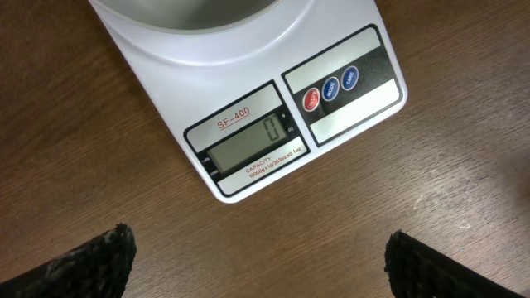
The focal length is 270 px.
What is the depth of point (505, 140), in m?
0.209
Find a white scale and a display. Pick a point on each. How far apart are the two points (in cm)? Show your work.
White scale: pixel (269, 74), depth ≈ 17.0 cm
Display: pixel (263, 133), depth ≈ 18.0 cm
Difference in the image plane ≈ 3.7 cm
Depth difference = 18.0 − 17.0 = 1.0 cm
Straight-line distance = √(difference in the image plane² + depth difference²) = √(3.7² + 1.0²) = 3.8 cm
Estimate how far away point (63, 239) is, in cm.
20.3
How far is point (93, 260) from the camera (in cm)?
7.7
